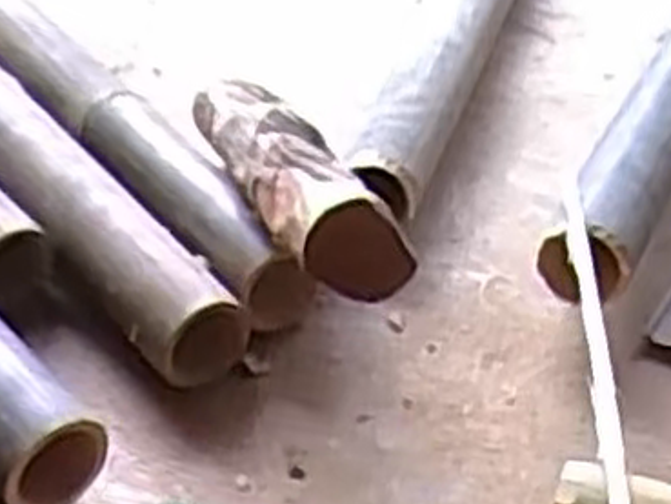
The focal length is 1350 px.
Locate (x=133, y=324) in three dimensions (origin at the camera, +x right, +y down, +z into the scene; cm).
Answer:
(-11.5, 4.1, 80.3)

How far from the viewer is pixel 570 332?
85.9 cm

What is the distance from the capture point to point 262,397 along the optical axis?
819 millimetres

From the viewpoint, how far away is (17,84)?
3.164 feet

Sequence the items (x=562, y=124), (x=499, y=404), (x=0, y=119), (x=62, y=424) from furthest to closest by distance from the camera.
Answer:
(x=562, y=124)
(x=0, y=119)
(x=499, y=404)
(x=62, y=424)

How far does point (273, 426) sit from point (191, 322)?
0.254 ft

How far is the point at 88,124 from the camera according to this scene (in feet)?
3.092

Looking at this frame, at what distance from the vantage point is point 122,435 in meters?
0.782

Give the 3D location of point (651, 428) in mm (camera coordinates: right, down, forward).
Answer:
(191, 107, 812)

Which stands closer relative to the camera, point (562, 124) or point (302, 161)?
point (302, 161)

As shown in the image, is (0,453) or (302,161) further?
(302,161)

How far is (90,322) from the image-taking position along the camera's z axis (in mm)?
860

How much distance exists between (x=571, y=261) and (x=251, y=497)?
0.231 m

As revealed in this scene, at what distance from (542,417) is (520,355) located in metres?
0.053

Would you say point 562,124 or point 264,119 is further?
point 562,124

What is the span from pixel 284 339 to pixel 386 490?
0.133 m

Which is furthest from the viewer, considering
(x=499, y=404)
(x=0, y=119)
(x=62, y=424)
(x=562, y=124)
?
(x=562, y=124)

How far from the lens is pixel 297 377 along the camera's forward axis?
835mm

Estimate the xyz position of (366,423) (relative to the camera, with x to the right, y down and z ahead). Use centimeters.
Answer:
(1.9, 10.0, 80.8)

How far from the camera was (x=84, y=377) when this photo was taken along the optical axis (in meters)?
0.821

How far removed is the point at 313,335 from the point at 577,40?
1.473 ft

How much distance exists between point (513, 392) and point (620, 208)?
135mm

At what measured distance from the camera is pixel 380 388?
826 mm
